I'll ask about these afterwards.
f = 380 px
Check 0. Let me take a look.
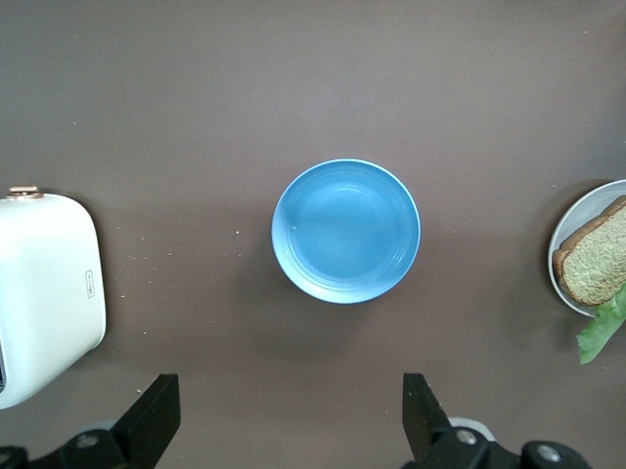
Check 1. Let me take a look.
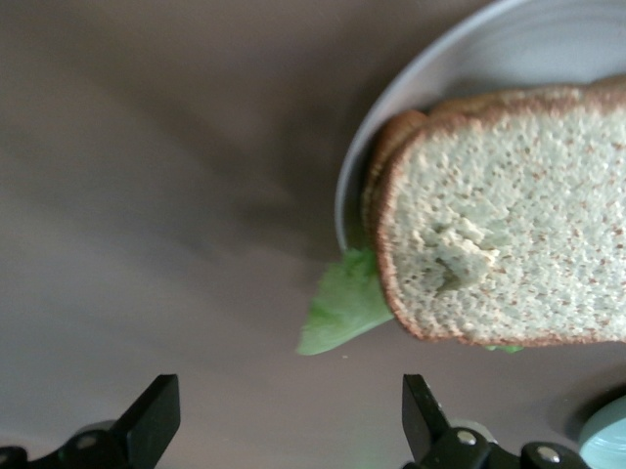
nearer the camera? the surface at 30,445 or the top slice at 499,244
The top slice at 499,244.
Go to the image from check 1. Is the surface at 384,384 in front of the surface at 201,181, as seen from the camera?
No.
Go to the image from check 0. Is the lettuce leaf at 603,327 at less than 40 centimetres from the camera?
No.
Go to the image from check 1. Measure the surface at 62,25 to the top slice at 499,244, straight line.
Roughly 20.7 centimetres.
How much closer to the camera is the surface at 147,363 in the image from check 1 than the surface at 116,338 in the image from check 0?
24.0 centimetres.
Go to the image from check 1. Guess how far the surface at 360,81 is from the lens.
Roughly 17.2 centimetres.
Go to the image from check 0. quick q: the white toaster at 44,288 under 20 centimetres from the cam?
No.
